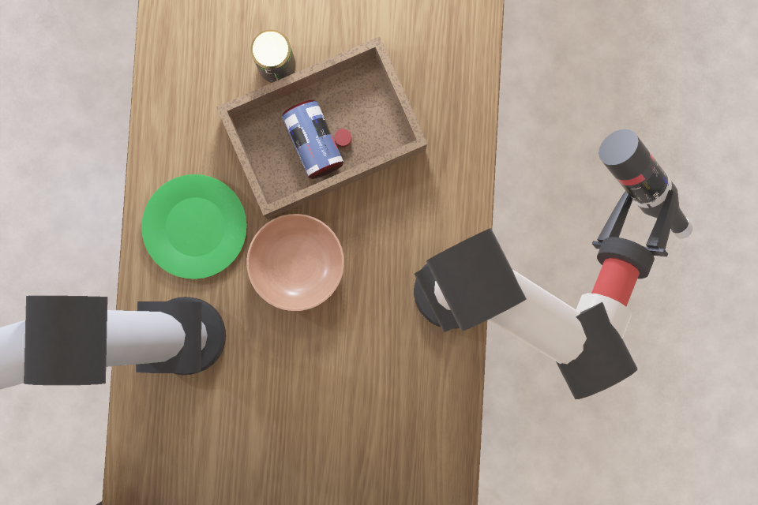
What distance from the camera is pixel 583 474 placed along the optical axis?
2.846 metres

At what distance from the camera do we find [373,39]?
1932mm

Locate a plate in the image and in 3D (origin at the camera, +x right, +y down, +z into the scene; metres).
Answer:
[193,226], at (-0.321, -0.044, 1.984)

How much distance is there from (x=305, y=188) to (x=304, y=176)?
78 mm

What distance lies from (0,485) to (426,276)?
1.556m

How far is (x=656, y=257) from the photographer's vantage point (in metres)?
2.878

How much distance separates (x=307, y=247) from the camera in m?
1.982

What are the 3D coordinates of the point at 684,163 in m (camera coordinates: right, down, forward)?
(0.771, -0.224, 2.893)

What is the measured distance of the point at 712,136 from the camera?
2897 millimetres

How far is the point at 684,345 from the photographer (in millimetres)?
2865

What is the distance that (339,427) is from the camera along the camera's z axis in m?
1.967

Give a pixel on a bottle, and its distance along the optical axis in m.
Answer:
(641, 177), 1.609 m

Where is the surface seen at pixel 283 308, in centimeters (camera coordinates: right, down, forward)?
(-16.2, 9.5, 192.9)

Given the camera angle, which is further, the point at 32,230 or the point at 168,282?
the point at 32,230

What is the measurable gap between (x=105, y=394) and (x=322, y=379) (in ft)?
3.522

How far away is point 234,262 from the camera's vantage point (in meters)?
1.984

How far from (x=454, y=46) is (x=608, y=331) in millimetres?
671

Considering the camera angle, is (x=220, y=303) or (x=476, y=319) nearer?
(x=476, y=319)

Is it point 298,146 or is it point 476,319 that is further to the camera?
point 298,146
